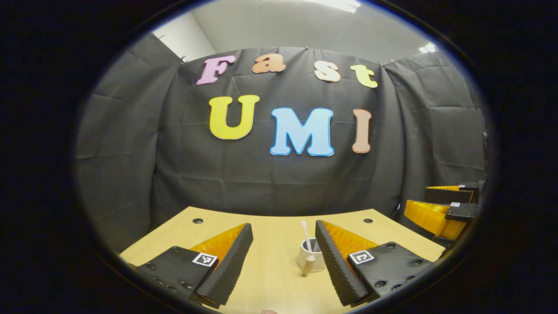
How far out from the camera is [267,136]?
2.245 feet

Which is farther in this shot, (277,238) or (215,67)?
(215,67)

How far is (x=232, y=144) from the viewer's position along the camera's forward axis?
2.245ft

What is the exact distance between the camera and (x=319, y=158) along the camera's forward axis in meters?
0.69

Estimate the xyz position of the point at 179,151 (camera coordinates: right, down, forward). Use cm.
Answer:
(-60.6, -6.7, 67.8)

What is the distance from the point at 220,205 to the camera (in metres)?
0.69

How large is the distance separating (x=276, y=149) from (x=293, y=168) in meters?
0.14

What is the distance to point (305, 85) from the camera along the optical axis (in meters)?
0.67

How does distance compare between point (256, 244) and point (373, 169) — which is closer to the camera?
point (256, 244)

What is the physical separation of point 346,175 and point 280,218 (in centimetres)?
43.0

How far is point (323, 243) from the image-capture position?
3.77 inches

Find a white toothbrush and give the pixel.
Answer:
(307, 240)

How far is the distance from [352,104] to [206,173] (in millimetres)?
941

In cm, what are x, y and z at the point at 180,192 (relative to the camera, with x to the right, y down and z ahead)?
(-62.8, 22.3, 69.6)

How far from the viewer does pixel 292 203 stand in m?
0.70

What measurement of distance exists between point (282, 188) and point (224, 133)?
438 mm

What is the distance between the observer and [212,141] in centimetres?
68.2

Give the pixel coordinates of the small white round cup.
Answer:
(311,258)
